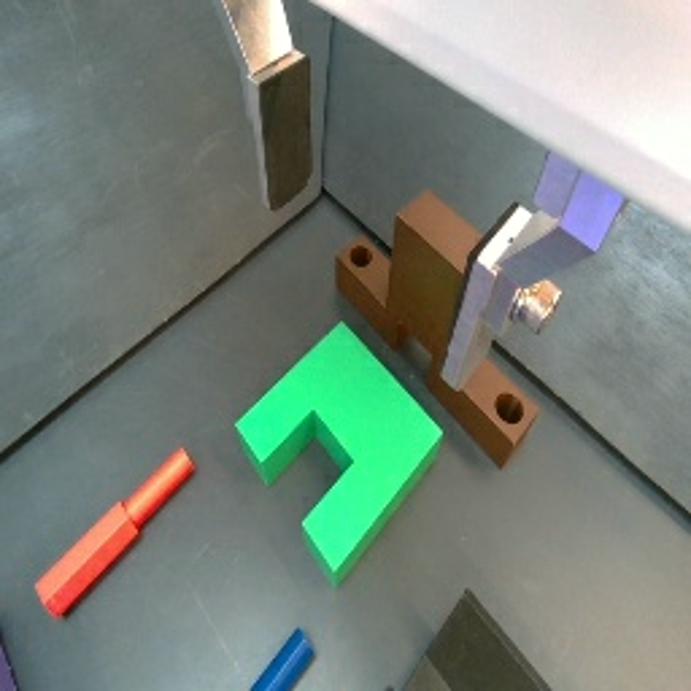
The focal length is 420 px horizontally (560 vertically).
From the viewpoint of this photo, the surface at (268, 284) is 38 centimetres away.
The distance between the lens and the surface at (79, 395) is 33 centimetres.
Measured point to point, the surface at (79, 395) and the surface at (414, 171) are 32 centimetres apart.
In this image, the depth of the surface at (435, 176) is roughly 38 centimetres.
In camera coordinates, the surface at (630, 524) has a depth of 28 centimetres.
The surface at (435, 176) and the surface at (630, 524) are 25 centimetres apart.
